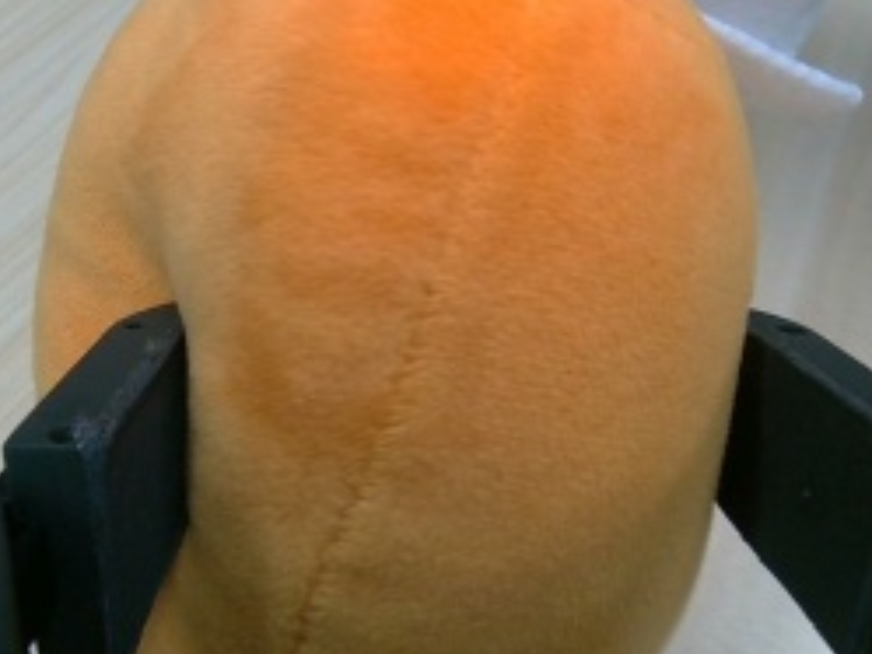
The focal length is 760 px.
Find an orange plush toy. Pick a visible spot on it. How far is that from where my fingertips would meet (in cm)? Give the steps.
Where the fingertips would meet: at (450, 351), depth: about 11.4 cm
Orange plush toy: at (407, 166), depth: about 6.6 cm
Forward = object depth - fingertip depth = 6.6 - 11.4 = -4.8 cm
Right of the fingertips: about -0.8 cm
Down from the fingertips: about -1.9 cm
Distance = sqrt(forward^2 + right^2 + down^2) = sqrt((-4.8)^2 + (-0.8)^2 + (-1.9)^2) = 5.2 cm
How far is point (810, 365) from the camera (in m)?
0.08
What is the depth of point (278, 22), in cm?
6.9
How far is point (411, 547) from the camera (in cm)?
6.4
